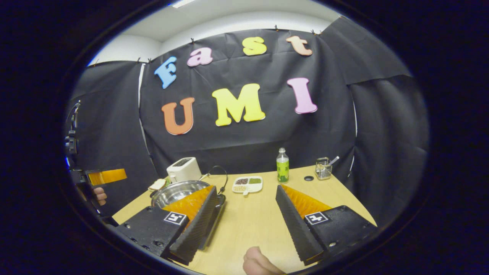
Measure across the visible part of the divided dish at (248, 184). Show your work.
Real size ~ 16.5 cm
Edge pixels: (232, 186), (263, 184)
Size in pixels = sqrt((263 - 232)**2 + (186 - 184)**2) = 31 px
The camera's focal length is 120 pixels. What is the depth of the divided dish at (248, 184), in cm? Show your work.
Depth = focal length * real size / size in pixels = 120 * 16.5 / 31 = 63.9 cm
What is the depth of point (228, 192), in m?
0.589
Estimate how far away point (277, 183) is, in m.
0.617
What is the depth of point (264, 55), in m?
0.734
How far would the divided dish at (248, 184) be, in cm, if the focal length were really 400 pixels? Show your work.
Depth = focal length * real size / size in pixels = 400 * 16.5 / 31 = 212.9 cm
